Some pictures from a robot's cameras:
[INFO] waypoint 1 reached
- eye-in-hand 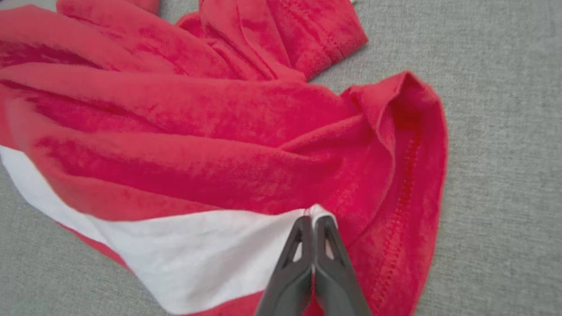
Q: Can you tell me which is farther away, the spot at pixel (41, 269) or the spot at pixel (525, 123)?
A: The spot at pixel (41, 269).
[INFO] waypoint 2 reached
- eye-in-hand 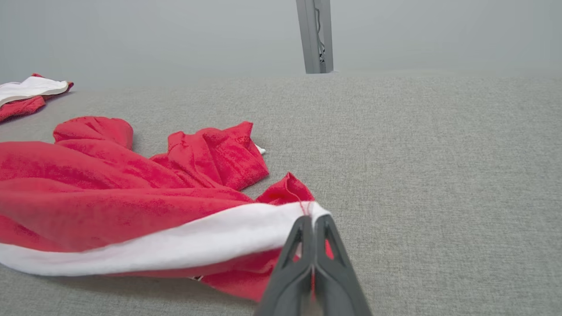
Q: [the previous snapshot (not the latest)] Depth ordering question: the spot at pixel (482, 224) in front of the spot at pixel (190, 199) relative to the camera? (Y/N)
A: Y.
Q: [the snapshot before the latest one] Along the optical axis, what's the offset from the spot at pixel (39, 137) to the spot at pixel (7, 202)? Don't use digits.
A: Seven centimetres.
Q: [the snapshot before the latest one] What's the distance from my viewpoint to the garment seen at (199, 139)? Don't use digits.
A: Eleven centimetres.
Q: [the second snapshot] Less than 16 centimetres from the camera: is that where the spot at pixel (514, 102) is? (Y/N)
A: N.
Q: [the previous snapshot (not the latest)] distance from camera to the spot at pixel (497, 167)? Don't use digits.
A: Ten centimetres.
